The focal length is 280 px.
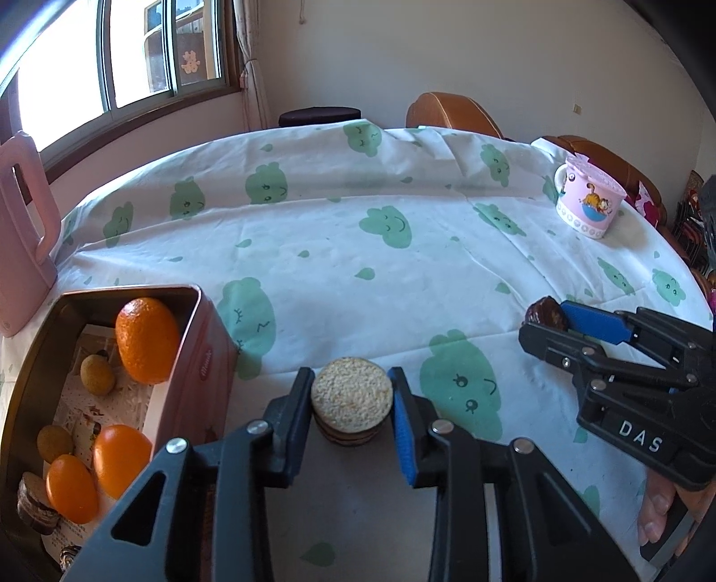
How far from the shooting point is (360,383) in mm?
104

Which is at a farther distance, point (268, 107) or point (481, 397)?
point (268, 107)

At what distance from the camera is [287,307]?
0.164 m

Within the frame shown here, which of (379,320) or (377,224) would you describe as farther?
(377,224)

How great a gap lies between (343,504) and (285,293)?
12.7 cm

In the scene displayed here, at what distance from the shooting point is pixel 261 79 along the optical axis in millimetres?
1490

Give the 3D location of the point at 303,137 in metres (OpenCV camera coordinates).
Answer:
(-0.053, -0.190, 0.262)

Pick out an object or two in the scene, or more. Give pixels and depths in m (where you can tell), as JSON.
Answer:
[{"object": "dark layered cake", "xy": [36, 504]}, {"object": "round sesame-topped cake", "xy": [351, 393], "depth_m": 0.101}, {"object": "pink tin", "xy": [197, 340], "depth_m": 0.102}]

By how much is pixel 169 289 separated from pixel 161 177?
0.723 ft

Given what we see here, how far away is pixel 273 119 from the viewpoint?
75.25 inches

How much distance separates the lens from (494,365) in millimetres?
140

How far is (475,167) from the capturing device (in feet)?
0.925

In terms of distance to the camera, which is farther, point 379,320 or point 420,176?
point 420,176

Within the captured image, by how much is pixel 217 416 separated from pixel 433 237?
0.204 metres

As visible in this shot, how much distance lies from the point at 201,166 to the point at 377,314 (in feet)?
0.838

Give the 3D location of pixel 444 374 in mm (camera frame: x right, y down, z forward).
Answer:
(50, 36, 138)

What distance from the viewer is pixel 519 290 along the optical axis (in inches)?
7.01

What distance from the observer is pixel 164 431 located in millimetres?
71
